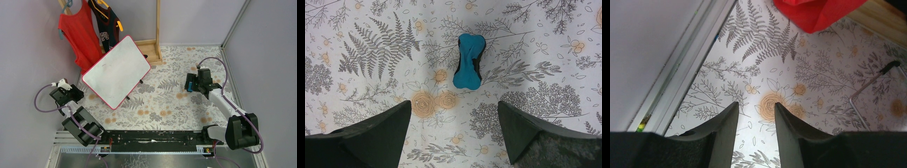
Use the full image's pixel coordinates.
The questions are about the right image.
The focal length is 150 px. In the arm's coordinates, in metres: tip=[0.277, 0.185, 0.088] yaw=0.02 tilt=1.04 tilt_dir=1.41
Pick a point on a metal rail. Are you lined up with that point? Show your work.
Metal rail: pixel (680, 77)
Where the gripper would land if lowered vertically: (742, 105)
Error right in the image ≈ -0.085 m
Error up in the image ≈ 0.037 m
Image right, in the arm's axes = (cos(yaw), sin(yaw)) = (cos(0.02), sin(0.02)) = (1.000, 0.020)
Image up, in the arm's axes = (-sin(yaw), cos(yaw)) = (-0.020, 1.000)
Move = error right × image right + error up × image up = -0.085 × (1.000, 0.020) + 0.037 × (-0.020, 1.000) = (-0.086, 0.035) m
Goal = tip + move = (0.277, 0.185) + (-0.086, 0.035) = (0.191, 0.220) m
Distance to move = √((-0.086)² + 0.035²) = 0.093 m
Lined up (within 0.02 m)? 0.093 ≥ 0.02, so no
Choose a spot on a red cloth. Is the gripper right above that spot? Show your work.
Red cloth: pixel (820, 12)
Where the gripper would land if lowered vertically: (742, 105)
Error right in the image ≈ 0.095 m
Error up in the image ≈ 0.127 m
Image right, in the arm's axes = (cos(yaw), sin(yaw)) = (cos(0.02), sin(0.02)) = (1.000, 0.020)
Image up, in the arm's axes = (-sin(yaw), cos(yaw)) = (-0.020, 1.000)
Move = error right × image right + error up × image up = 0.095 × (1.000, 0.020) + 0.127 × (-0.020, 1.000) = (0.092, 0.129) m
Goal = tip + move = (0.277, 0.185) + (0.092, 0.129) = (0.369, 0.314) m
Distance to move = √(0.092² + 0.129²) = 0.158 m
Lined up (within 0.02 m)? 0.158 ≥ 0.02, so no
